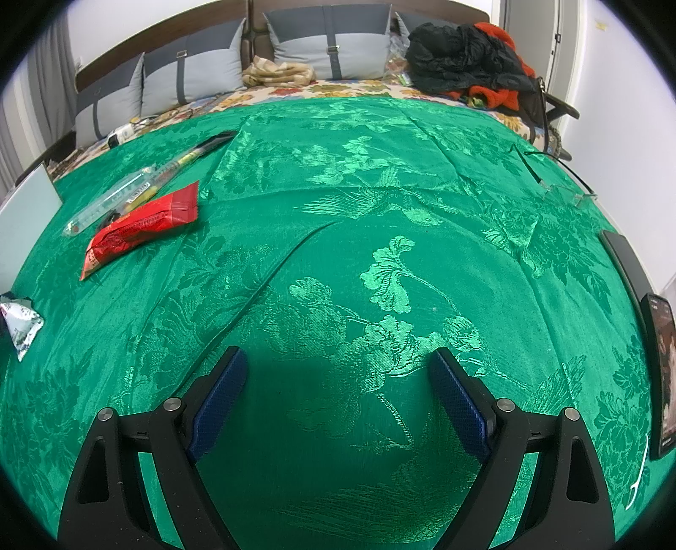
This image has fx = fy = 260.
- the camera and point x=541, y=291 less than 25 cm apart? (yes/no)
- Yes.
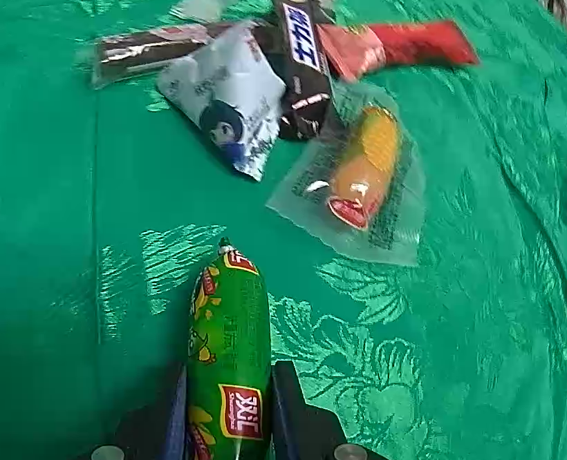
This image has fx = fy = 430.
- the camera and the white packet at x=229, y=103 less than 40 cm apart? (yes/no)
- Yes.
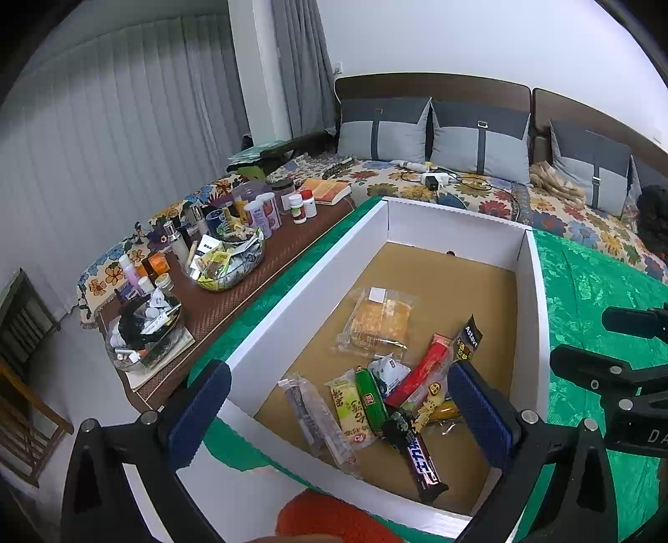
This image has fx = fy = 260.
- the camera and the brown side table at x=226, y=301 less than 90 cm apart? (yes/no)
- Yes.
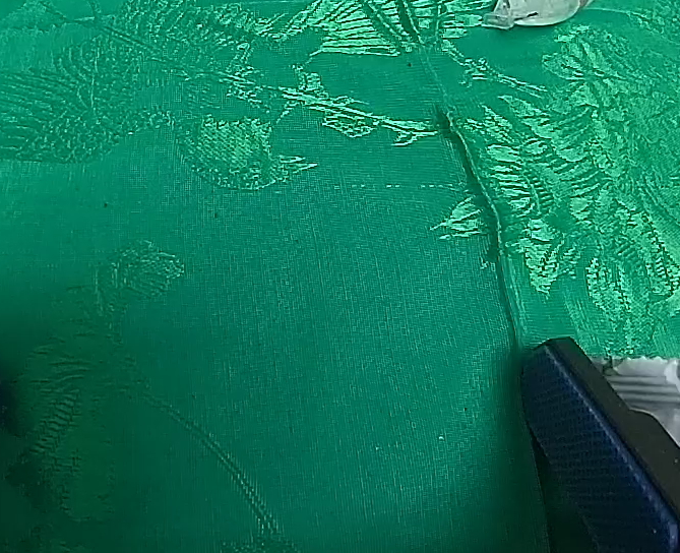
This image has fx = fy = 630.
- the camera and point x=394, y=5 less than 11 cm apart? (yes/no)
- No.
